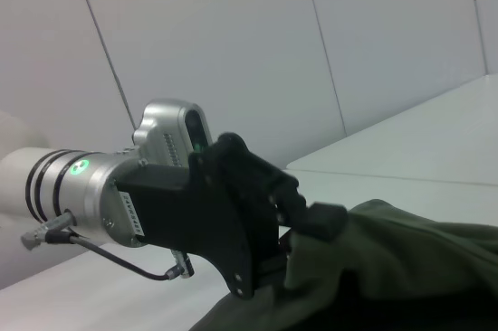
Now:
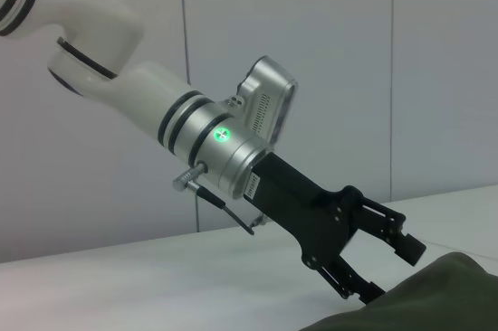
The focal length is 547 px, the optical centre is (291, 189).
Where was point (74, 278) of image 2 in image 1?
[50, 292]
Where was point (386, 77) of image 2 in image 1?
[311, 15]
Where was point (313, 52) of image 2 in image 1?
[231, 9]
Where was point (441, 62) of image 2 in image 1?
out of view
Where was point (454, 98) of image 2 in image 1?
[385, 17]
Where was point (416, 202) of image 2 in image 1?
[369, 130]
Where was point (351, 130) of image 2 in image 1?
[290, 77]
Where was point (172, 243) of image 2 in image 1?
hidden
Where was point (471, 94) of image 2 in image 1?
[401, 9]
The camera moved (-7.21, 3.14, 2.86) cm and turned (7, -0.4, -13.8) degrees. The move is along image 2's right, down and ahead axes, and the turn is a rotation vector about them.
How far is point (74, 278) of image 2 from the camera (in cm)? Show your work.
In image 1: (50, 292)
Lens distortion: small
Corrected for the turn = (50, 292) rotated by (-7, 0.4, 13.8) degrees = (23, 300)
Parallax in x = 23 - 74 = -51 px
Pixels from centre = 23 - 291 = -268 px
Depth = (focal length * move right - pixels from centre * move ahead) / parallax = (547 * (-7.21) - (-268) * 2.86) / (-51) = (-3943.87 - (-766.48)) / (-51) = -3177.39 / (-51) = 62.3 cm
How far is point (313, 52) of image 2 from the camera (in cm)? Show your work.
In image 1: (231, 9)
Lens distortion: small
Corrected for the turn = (231, 9) rotated by (-7, 0.4, 13.8) degrees = (272, 72)
Parallax in x = 272 - 313 = -41 px
Pixels from centre = 272 - 291 = -19 px
Depth = (focal length * move right - pixels from centre * move ahead) / parallax = (547 * (-7.21) - (-19) * 2.86) / (-41) = (-3943.87 - (-54.34)) / (-41) = -3889.53 / (-41) = 94.9 cm
